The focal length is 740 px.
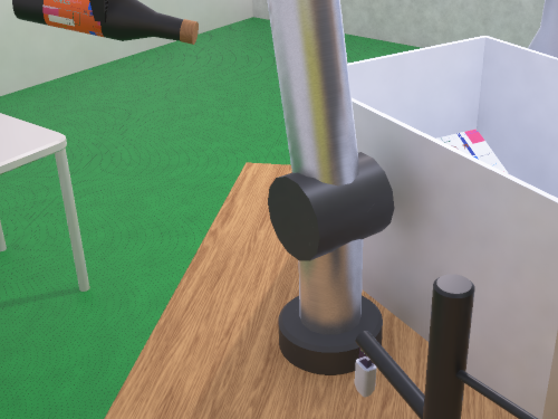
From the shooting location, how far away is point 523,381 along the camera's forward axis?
64.9cm

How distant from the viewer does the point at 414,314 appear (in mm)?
772

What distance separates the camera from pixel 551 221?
56.9 cm

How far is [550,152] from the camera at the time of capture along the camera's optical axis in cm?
92.9

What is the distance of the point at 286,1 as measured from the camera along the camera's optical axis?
608 mm

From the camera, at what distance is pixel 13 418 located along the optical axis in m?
1.718

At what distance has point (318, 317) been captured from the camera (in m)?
0.719

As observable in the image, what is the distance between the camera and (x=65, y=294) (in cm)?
213.9

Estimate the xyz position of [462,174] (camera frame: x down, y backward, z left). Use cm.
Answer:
(-3.1, -64.7, -16.2)

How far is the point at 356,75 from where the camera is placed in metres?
0.888
